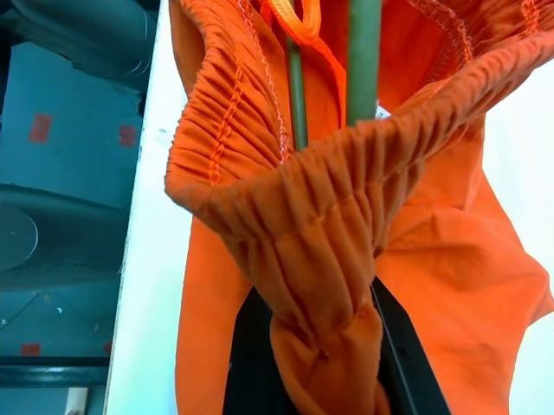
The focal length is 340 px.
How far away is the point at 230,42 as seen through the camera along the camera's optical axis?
7.2 cm

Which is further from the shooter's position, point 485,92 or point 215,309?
point 215,309

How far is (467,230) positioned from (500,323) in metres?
0.031

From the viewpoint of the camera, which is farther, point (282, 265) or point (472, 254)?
point (472, 254)

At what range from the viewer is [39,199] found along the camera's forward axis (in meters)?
0.270

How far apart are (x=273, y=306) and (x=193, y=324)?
0.050 meters

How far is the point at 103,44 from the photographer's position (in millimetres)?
322

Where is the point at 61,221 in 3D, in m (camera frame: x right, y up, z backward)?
(-0.176, -0.012, -0.277)

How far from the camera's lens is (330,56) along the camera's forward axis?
10.8 cm

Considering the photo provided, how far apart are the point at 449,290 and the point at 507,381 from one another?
3.0 cm

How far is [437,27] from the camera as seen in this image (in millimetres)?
98

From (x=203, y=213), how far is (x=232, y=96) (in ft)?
0.095

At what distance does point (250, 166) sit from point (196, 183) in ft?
0.053

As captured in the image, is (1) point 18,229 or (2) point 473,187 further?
(1) point 18,229

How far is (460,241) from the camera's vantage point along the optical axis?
0.104 meters

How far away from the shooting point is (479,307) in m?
0.104

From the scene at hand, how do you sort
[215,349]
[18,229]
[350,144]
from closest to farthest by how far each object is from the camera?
[350,144] → [215,349] → [18,229]

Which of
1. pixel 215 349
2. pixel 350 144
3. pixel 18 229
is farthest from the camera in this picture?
pixel 18 229

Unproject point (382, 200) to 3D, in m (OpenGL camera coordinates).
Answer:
(0.019, 0.001, -0.059)

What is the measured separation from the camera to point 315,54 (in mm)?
109

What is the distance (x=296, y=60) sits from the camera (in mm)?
106

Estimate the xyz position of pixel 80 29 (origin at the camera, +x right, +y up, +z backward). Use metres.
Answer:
(-0.173, 0.159, -0.297)

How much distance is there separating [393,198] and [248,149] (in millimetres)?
31
